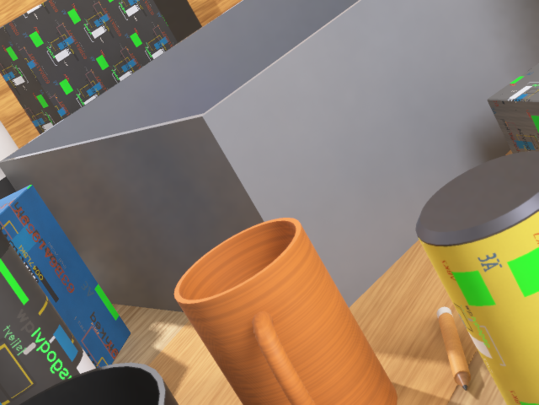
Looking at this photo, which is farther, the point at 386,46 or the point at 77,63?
the point at 77,63

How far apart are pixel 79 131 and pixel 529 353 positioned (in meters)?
0.647

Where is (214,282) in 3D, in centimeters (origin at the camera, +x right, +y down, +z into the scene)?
(-3.1, 4.5, 53.0)

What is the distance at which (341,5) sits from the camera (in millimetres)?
1167

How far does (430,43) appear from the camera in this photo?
70.4 centimetres

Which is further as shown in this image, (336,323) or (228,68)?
(228,68)

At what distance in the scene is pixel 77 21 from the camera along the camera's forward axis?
1.006 metres

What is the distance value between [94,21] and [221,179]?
47.0cm

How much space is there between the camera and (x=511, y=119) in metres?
0.653

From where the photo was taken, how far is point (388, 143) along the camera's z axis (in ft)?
2.217

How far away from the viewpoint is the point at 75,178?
798 millimetres

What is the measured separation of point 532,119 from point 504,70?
130 mm

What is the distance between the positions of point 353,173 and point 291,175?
5.3 cm

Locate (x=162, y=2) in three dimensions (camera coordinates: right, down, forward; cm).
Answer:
(-31.2, -57.9, 271.1)

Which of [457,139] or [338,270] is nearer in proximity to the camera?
[338,270]

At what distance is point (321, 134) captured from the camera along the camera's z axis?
0.641 metres

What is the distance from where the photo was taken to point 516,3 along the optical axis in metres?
0.760
